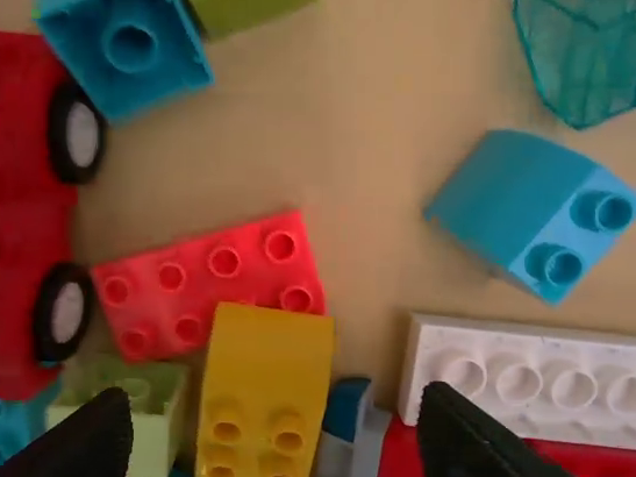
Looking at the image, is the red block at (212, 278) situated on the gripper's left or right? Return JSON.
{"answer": "left"}
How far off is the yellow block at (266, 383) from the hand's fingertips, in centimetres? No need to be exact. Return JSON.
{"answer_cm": 2}
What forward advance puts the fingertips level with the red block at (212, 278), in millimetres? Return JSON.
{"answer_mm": 42}
